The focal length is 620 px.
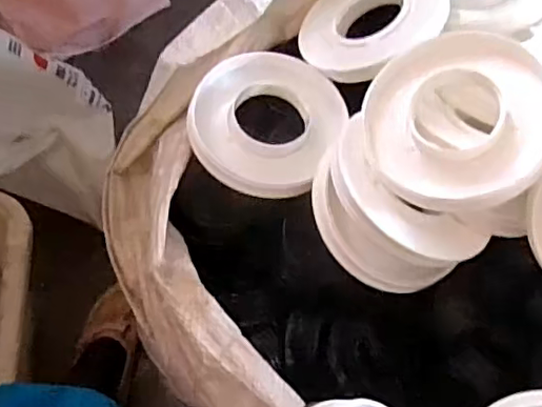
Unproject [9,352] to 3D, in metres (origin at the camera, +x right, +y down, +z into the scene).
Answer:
(-0.275, 0.157, 0.656)

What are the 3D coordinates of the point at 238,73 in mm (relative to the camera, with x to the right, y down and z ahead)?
(-27, -108, 505)

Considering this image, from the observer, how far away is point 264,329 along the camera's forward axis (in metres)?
0.455

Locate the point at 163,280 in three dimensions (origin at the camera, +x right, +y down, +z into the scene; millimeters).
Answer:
(-74, 53, 426)

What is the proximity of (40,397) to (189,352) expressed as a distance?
25.5cm

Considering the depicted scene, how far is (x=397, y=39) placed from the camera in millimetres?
495

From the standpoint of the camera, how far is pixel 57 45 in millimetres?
1188

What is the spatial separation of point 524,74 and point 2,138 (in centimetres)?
63.7

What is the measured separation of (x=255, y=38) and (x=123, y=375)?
1.754 feet

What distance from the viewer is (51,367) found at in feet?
2.906

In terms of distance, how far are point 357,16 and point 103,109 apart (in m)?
0.533

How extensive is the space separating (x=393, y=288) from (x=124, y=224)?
22.6cm

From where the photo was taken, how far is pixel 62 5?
112.6 centimetres

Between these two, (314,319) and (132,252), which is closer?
(314,319)

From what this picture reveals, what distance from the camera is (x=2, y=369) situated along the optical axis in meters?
0.651

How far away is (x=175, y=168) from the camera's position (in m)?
0.469

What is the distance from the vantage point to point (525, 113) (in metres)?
0.403

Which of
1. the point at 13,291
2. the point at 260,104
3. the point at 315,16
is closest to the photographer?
the point at 260,104

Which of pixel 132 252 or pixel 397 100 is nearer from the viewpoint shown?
pixel 397 100

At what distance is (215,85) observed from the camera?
49.4 cm

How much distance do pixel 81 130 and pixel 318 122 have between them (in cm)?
52.4

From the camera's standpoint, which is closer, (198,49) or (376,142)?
(376,142)

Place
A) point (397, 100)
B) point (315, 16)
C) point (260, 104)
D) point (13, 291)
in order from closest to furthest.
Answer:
1. point (397, 100)
2. point (260, 104)
3. point (315, 16)
4. point (13, 291)
